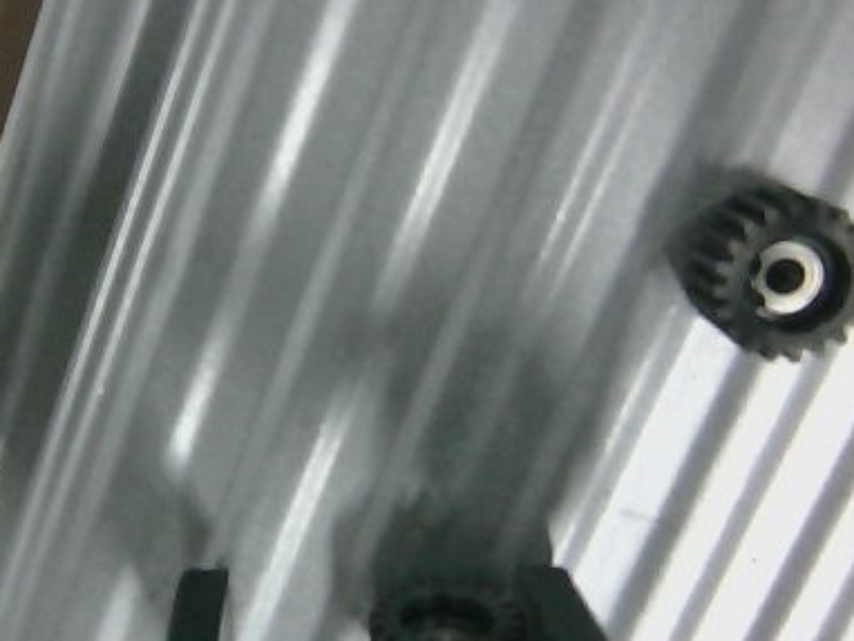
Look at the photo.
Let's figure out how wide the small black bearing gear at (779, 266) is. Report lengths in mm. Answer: 22
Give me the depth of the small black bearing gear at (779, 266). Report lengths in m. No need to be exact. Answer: 0.14
